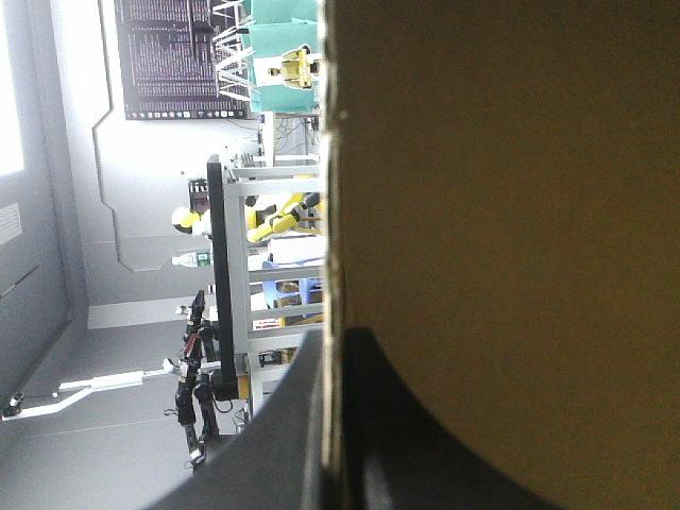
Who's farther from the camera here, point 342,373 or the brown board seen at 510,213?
the brown board seen at 510,213

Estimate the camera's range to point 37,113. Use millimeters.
5370 millimeters

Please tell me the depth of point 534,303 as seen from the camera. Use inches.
6.0 inches

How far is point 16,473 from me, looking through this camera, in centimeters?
385.0 centimeters

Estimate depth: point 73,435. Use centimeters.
425.8 centimeters

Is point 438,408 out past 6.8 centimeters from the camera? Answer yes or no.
yes

